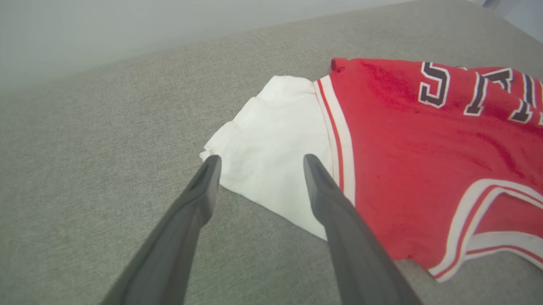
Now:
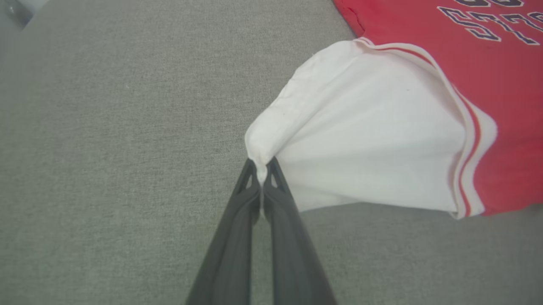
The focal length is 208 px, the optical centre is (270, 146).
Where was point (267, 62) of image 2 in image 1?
[52, 295]
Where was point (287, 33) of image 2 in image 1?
[83, 229]
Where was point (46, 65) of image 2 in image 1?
out of view
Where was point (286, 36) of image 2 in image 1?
[81, 236]
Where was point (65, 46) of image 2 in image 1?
out of view
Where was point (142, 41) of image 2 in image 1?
out of view
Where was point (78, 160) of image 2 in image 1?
out of view
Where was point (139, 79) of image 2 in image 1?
out of view
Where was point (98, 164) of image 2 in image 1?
out of view
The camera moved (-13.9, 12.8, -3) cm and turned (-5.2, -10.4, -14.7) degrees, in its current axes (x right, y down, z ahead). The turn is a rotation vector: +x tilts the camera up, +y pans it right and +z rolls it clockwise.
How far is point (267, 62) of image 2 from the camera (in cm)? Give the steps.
Match in image 1: (52, 295)
Lens distortion: too large to triangulate
Estimated depth ~ 19.2 cm
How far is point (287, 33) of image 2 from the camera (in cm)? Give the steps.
Match in image 1: (83, 229)
Lens distortion: too large to triangulate
Estimated depth ~ 20.8 cm
